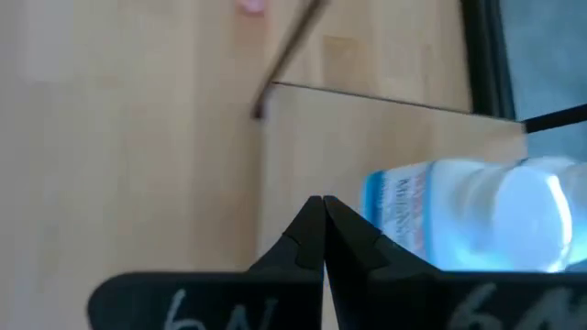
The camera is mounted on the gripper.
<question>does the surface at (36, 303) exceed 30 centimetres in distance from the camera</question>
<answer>no</answer>
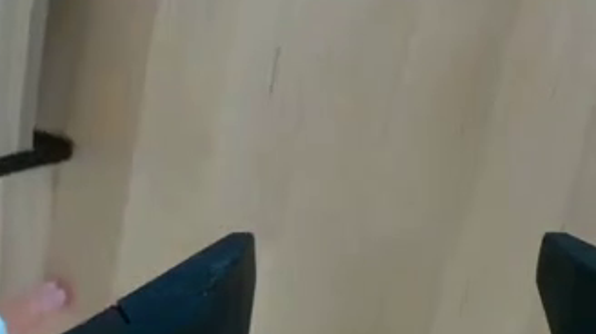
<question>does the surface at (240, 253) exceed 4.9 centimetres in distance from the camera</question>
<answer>yes</answer>
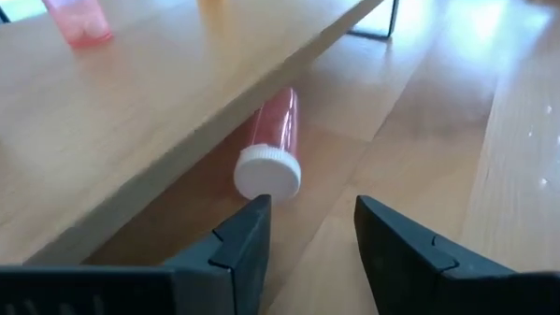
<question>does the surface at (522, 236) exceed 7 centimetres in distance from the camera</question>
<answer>yes</answer>
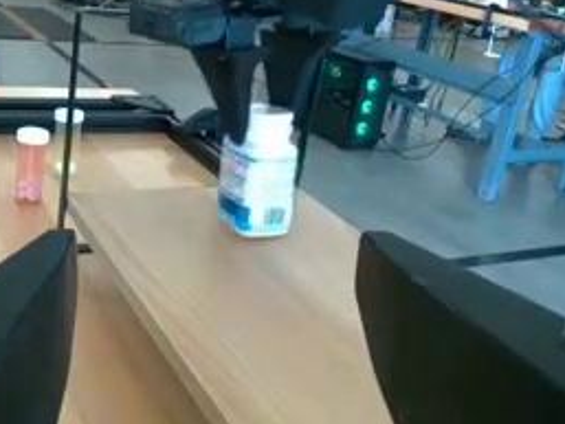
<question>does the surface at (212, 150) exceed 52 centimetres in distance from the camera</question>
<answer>yes</answer>
